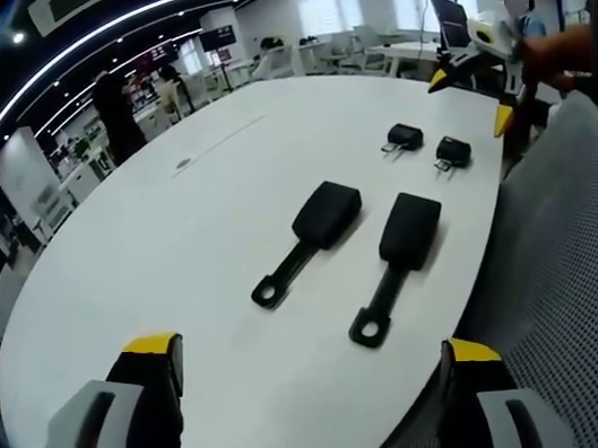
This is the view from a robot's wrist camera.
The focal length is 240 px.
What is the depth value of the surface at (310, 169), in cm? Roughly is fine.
About 36 cm.
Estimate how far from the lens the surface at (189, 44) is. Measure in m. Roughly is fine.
About 3.15 m.
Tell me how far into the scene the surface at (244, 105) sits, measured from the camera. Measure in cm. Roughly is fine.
About 73 cm.
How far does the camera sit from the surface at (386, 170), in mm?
About 314 mm.
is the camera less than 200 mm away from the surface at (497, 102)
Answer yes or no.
No.
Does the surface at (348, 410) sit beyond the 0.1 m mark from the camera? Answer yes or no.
Yes.
